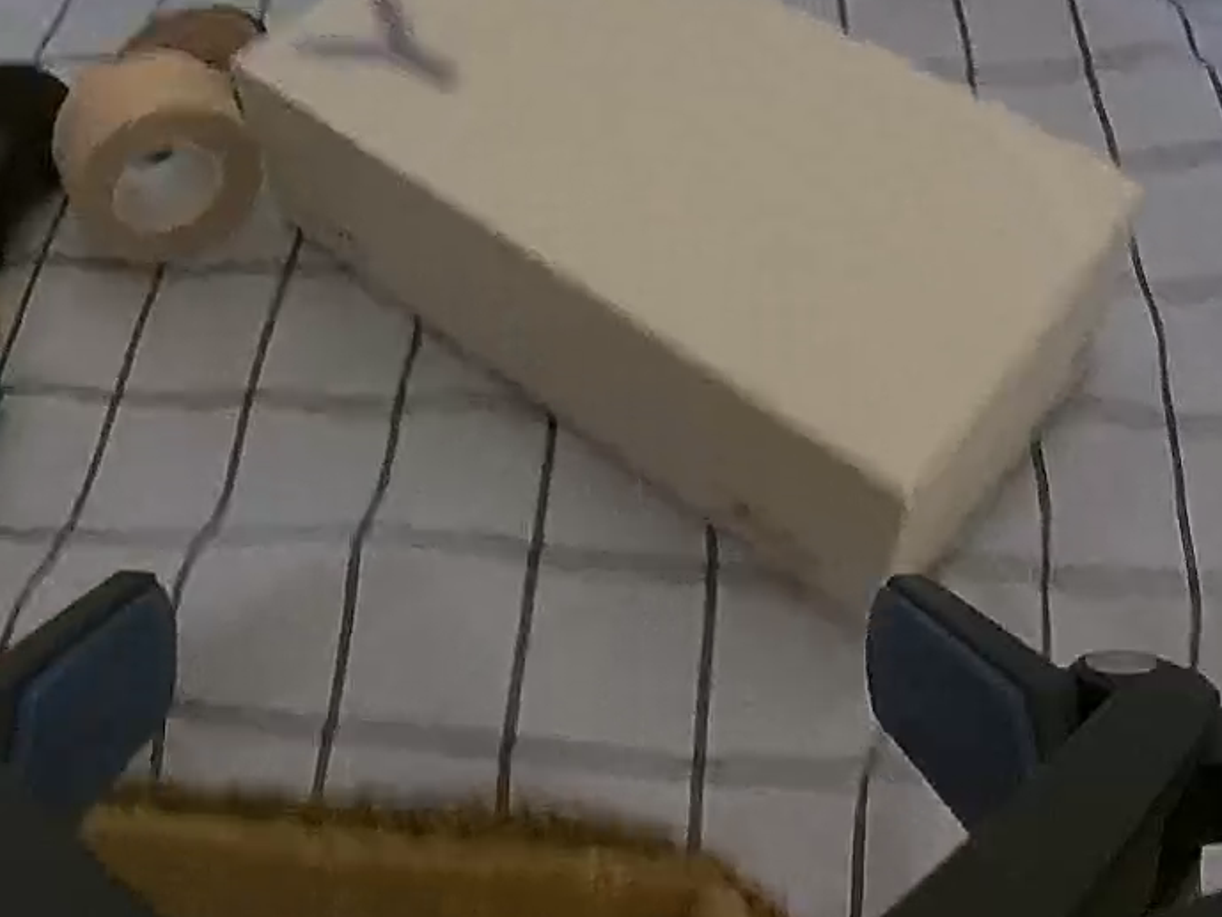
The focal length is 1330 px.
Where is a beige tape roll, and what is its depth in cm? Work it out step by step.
Position in the image: (156, 153)
Endpoints: (123, 57), (189, 254)
Span in pixels = √((189 − 123)² + (254 − 57)²) = 208 px
Physical span ≈ 5.2 cm
Depth = focal length × physical span ÷ span in pixels = 1330 × 5.2 ÷ 208 = 33.2 cm
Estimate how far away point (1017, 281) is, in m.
0.230
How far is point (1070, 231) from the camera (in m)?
0.236
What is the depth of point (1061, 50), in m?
0.348
